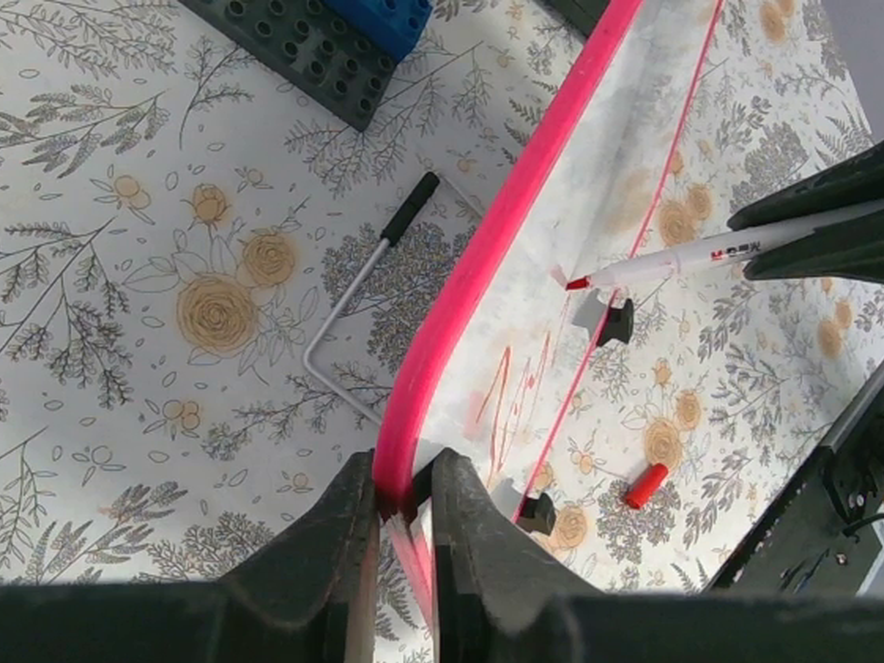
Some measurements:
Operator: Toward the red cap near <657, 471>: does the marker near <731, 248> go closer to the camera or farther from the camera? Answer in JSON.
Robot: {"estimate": "farther"}
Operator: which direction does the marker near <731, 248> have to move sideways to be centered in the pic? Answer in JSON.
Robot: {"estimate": "left"}
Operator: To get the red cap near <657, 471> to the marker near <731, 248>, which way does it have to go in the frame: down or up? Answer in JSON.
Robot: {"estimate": "up"}
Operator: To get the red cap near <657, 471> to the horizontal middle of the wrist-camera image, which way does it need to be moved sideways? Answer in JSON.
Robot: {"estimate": "left"}
